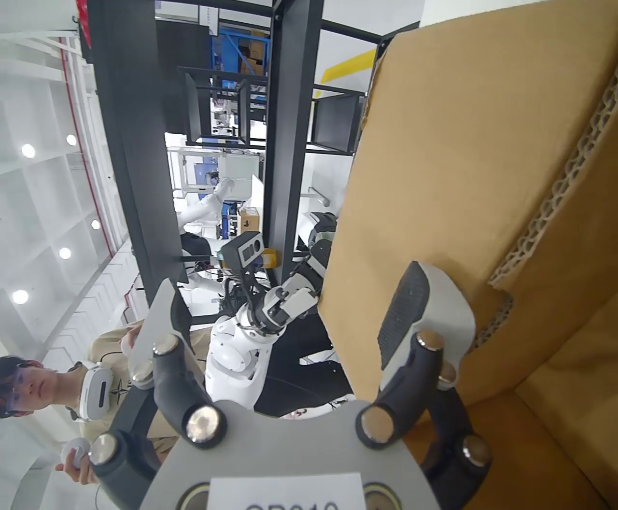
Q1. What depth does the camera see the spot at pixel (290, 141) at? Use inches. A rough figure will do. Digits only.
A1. 19

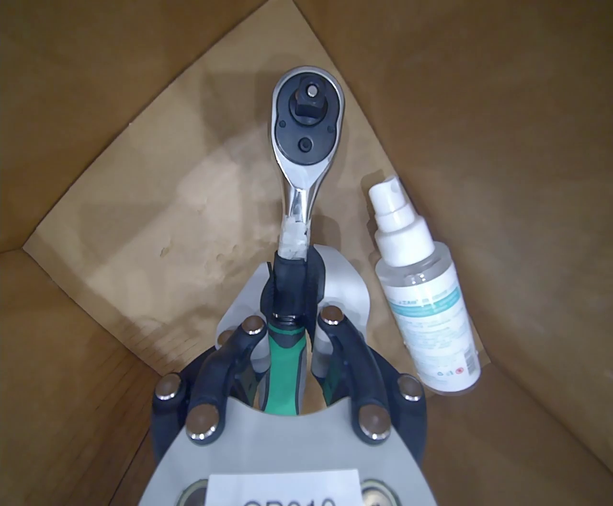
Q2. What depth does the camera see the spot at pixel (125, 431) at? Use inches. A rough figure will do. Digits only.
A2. 5

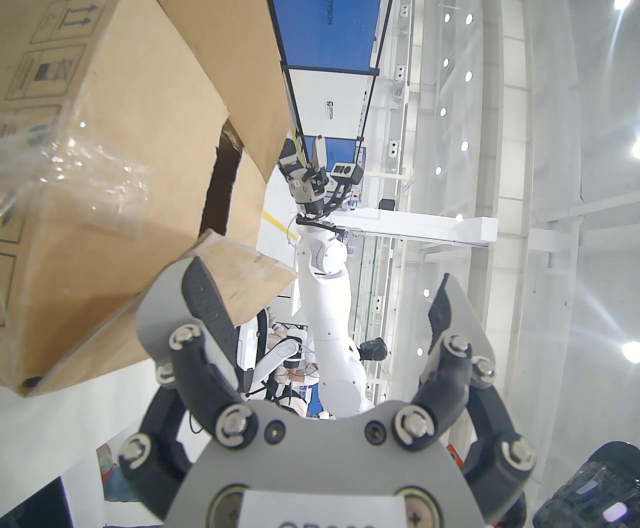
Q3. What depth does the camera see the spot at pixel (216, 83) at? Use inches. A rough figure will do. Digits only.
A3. 9

